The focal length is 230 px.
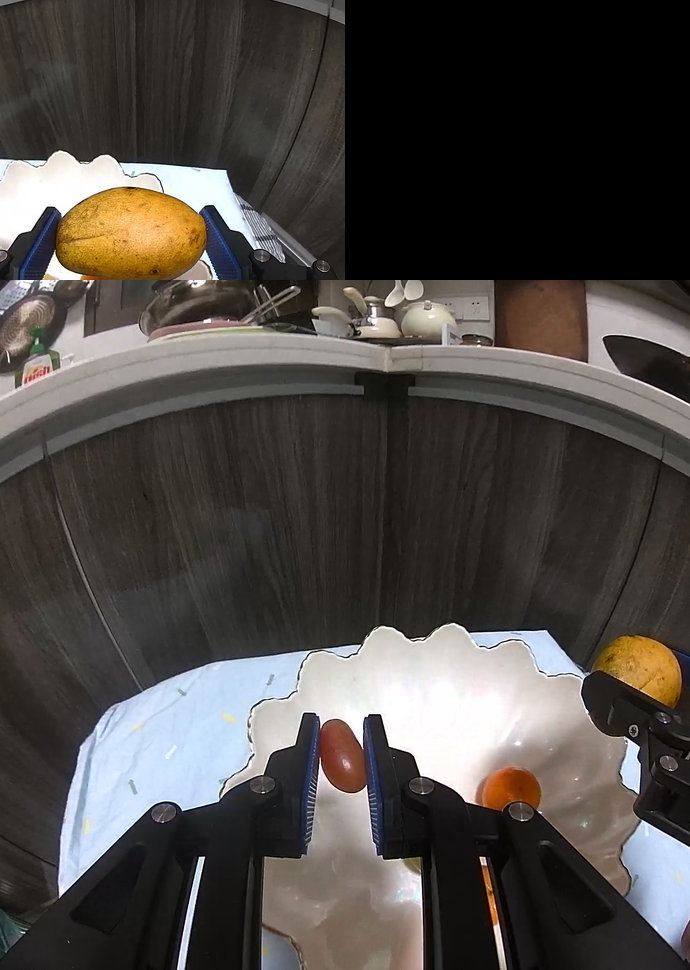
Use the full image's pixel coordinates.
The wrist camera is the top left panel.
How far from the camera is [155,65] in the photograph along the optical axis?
0.465m

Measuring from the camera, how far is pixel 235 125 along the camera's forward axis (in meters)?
0.360

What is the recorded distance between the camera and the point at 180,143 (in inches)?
19.40

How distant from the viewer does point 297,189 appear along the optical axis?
0.301m

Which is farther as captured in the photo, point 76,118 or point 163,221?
point 76,118

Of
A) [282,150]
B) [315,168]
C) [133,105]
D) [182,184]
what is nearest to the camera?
[315,168]

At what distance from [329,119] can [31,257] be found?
0.994 ft

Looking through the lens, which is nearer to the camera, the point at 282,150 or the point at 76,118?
the point at 282,150

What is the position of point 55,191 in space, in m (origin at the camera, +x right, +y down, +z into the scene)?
(-0.147, 0.066, 0.263)

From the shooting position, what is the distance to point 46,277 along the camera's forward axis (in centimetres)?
16.4

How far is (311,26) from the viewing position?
20.9cm

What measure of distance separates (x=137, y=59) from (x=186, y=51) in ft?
0.550

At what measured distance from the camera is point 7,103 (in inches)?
14.31

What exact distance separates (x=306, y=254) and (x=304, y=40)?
0.316 meters

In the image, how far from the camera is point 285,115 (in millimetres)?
285

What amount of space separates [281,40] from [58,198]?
346mm

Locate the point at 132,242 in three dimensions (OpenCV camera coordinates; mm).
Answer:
(-16, 43, 89)
